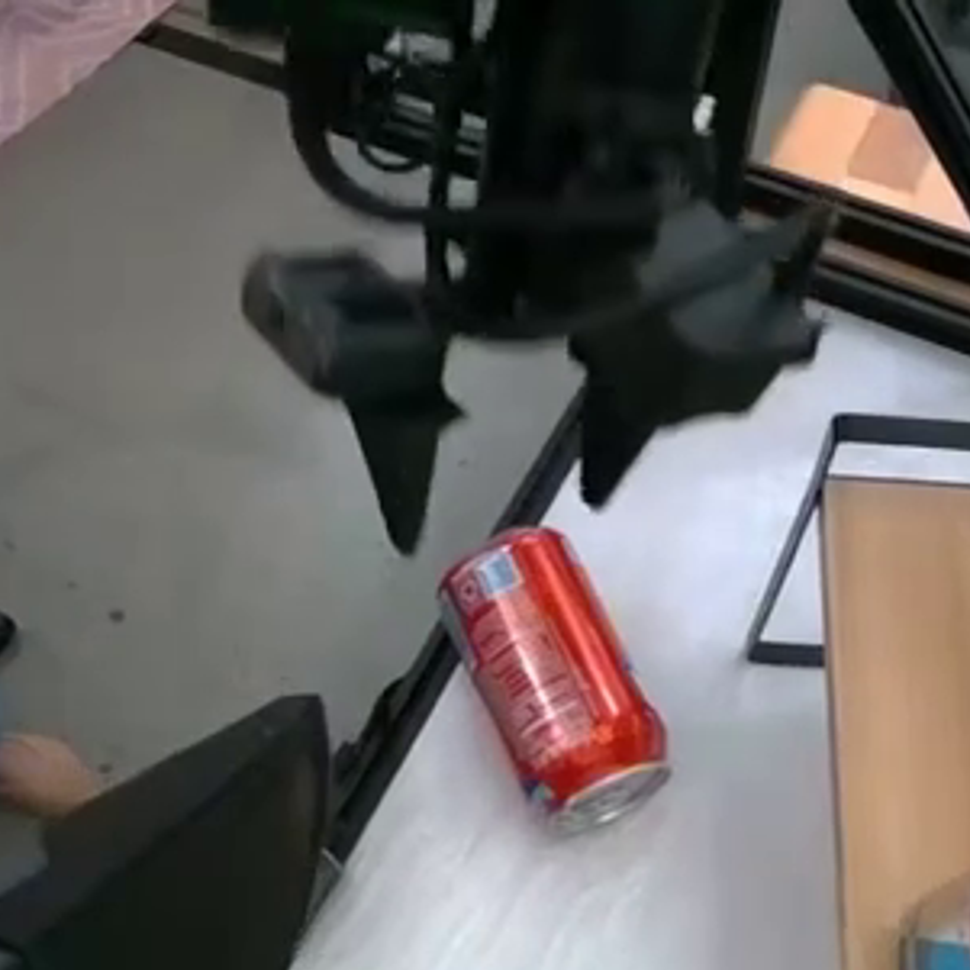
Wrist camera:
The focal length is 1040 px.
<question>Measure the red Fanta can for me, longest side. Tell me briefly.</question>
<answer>Measured along its longest side, the red Fanta can is about 12.5 cm.</answer>
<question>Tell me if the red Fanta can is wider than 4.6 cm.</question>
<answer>yes</answer>
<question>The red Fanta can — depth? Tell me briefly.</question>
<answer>The range from the camera to the red Fanta can is 41.8 cm.</answer>
